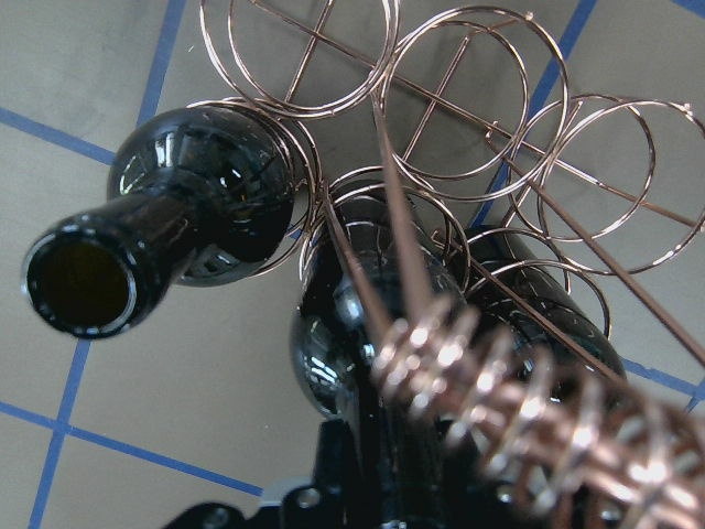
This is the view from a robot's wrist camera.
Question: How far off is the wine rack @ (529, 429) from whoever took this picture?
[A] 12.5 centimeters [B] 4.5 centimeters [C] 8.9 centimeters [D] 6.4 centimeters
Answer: A

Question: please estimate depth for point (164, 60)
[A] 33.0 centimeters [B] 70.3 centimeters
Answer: A

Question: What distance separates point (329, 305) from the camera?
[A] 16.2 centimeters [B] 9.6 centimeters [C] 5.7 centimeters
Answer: A

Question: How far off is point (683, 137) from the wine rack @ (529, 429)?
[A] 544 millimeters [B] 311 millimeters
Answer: B

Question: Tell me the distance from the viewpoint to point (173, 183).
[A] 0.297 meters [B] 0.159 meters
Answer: B

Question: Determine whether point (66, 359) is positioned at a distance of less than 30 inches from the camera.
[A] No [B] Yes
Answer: B

